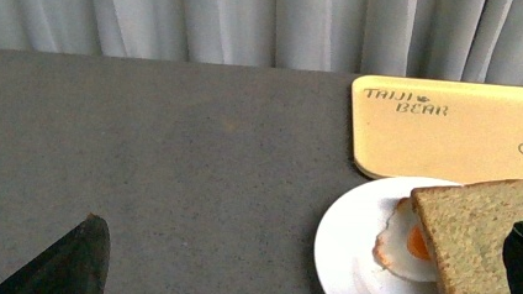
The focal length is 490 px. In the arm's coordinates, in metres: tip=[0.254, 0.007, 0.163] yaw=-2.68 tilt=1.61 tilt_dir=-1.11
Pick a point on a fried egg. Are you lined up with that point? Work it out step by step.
Fried egg: at (403, 243)
Where the gripper would land, going straight down: below the image
Offset right in the image ≈ 0.116 m
Offset up in the image ≈ 0.229 m
Image right, in the arm's axes = (cos(yaw), sin(yaw)) = (cos(-2.68), sin(-2.68)) = (-0.895, -0.445)
Image up, in the arm's axes = (-sin(yaw), cos(yaw)) = (0.445, -0.895)
Move = offset right × image right + offset up × image up = 0.116 × (-0.895, -0.445) + 0.229 × (0.445, -0.895) = (-0.002, -0.257) m
New position = tip + move = (0.254, 0.007) + (-0.002, -0.257) = (0.252, -0.250) m
Distance to move = √((-0.002)² + (-0.257)²) = 0.257 m
Lined up (within 0.02 m)? 0.257 ≥ 0.02, so no
